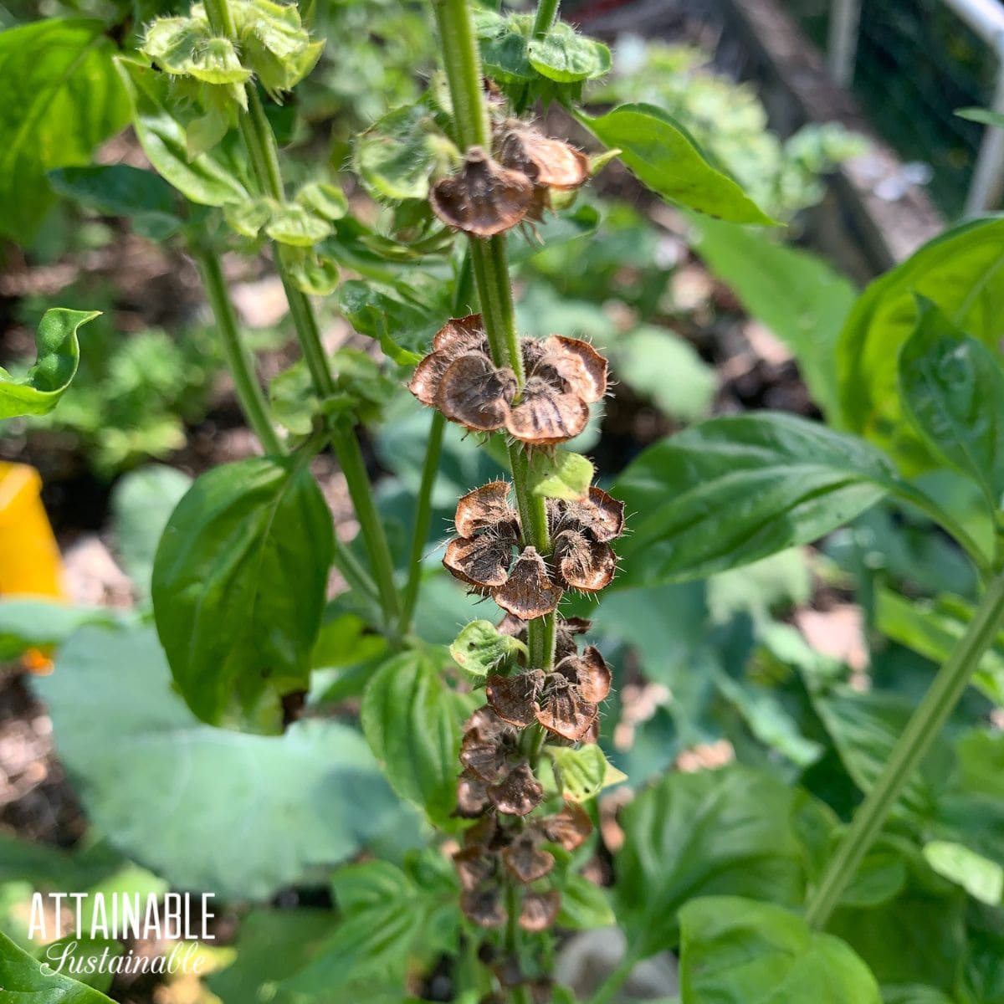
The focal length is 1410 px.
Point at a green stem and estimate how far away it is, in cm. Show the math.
Pixel: (237, 352)
Opposite edges: (201, 248), (275, 455)
Apparent size = √((275 - 201)² + (455 - 248)²) = 220 px
Real size ≈ 2.4 cm
Distance = focal length × real size / apparent size = 1410 × 2.4 / 220 = 15.4 cm
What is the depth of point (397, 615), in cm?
15.4
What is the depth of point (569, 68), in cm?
11.4
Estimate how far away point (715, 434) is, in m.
0.155
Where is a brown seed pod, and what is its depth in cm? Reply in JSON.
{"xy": [482, 196], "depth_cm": 10.4}
